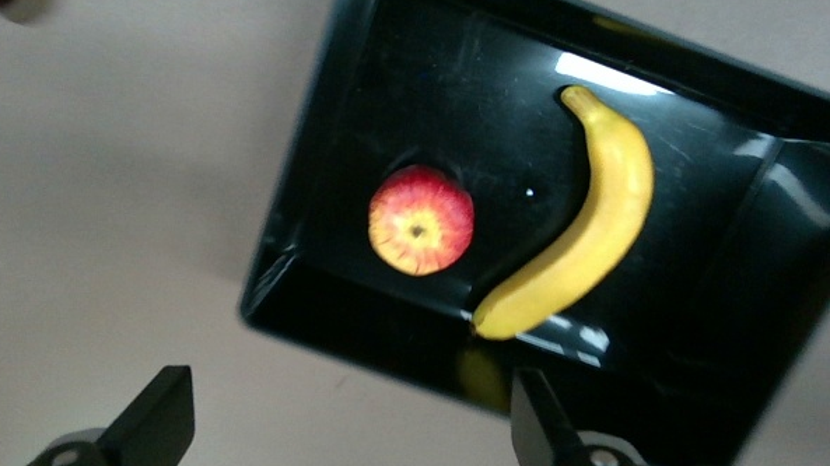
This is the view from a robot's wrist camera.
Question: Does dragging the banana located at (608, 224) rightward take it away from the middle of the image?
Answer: Yes

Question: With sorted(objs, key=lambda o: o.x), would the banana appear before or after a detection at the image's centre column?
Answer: After

